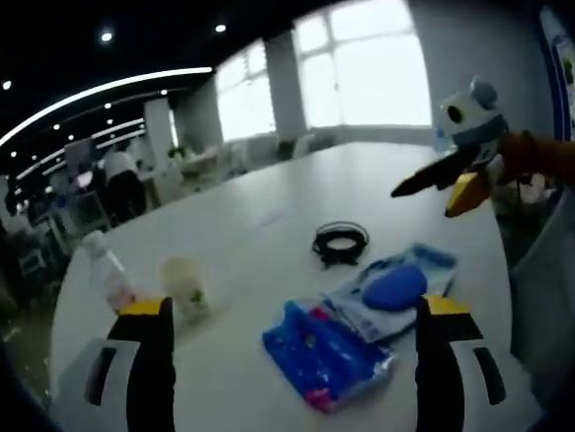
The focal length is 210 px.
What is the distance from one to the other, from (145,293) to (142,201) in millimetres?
1902

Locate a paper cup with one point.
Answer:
[184, 286]

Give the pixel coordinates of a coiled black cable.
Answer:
(339, 243)

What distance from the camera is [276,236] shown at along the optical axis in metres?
0.478

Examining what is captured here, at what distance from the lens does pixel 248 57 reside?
294.8 centimetres

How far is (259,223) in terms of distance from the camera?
1.809 ft

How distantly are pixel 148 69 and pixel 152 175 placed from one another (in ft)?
7.895

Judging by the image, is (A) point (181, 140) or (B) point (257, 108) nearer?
(B) point (257, 108)

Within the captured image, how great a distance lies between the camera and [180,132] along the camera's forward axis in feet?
17.931

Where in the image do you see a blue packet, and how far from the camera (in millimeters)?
[324, 355], 178 millimeters

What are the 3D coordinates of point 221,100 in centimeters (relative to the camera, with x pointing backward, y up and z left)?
(-386.7, 247.9, 144.2)

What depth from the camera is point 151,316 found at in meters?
0.076

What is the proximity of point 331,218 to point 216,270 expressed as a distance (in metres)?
0.300

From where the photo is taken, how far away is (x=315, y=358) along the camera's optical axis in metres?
0.183

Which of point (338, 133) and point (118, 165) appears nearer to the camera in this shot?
point (118, 165)

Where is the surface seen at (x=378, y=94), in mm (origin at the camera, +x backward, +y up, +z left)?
(-1923, 1375, -1020)

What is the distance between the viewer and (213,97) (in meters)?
3.998

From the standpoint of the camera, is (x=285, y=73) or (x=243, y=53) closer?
(x=285, y=73)

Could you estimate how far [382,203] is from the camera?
54.9 cm

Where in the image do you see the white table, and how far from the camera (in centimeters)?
(266, 227), 52.6 centimeters

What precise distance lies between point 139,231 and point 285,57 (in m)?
3.065
